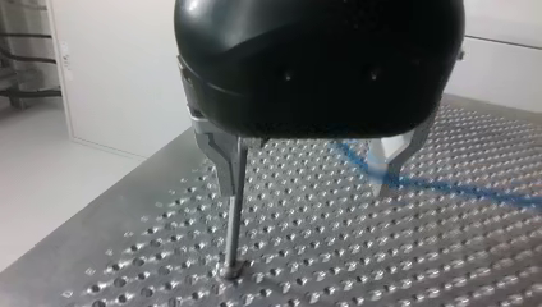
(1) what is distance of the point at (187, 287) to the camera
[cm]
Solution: approximately 26.1 cm
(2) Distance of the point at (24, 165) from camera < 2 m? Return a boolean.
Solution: true
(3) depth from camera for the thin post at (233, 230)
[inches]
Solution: approximately 10.1 in
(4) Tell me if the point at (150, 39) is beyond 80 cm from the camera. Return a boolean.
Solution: true
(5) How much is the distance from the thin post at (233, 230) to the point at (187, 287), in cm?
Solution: approximately 5.0 cm
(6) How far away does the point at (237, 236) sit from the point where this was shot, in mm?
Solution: approximately 259 mm
